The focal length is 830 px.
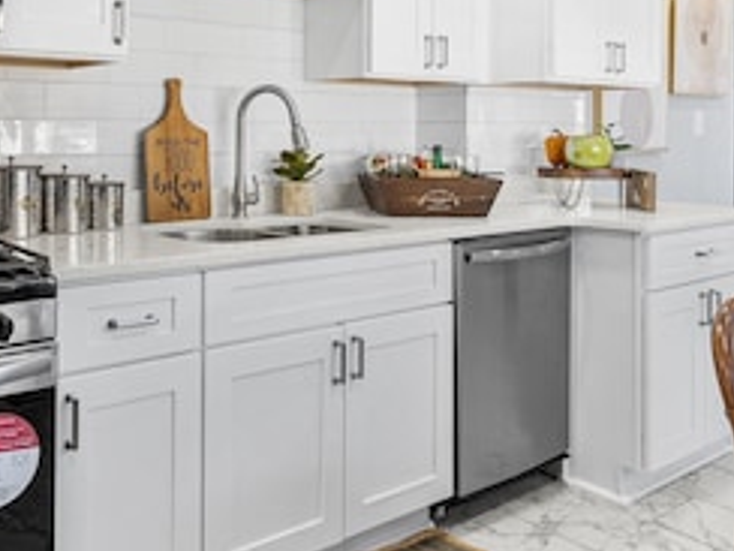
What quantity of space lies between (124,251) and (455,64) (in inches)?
67.4

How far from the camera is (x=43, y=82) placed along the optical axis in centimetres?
232

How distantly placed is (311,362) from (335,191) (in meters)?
1.09

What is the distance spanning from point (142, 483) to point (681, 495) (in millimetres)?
2099

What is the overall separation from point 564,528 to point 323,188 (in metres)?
1.34

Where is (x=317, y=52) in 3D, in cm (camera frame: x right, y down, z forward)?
(-19, -82, 306)

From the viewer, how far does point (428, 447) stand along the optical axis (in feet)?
9.06

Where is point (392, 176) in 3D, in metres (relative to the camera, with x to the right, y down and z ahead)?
(0.07, -0.36, 3.08)

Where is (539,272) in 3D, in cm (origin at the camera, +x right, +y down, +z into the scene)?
(54, -3, 308)

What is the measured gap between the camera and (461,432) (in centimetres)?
286

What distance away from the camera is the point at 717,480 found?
3.55m

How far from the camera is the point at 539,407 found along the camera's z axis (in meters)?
3.15

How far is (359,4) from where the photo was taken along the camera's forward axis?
290 cm

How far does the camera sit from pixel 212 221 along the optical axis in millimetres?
2776

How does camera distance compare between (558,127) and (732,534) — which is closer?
(732,534)

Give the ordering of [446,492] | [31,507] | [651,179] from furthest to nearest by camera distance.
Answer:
[651,179], [446,492], [31,507]

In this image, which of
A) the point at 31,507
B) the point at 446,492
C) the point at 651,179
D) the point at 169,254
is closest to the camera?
the point at 31,507

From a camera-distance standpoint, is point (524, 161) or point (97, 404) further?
point (524, 161)

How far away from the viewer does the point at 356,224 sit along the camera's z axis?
2.87 metres

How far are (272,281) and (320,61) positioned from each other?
1166 mm

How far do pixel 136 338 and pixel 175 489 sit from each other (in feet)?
1.28

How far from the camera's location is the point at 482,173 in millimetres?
3550

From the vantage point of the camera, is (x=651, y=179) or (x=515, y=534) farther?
(x=651, y=179)
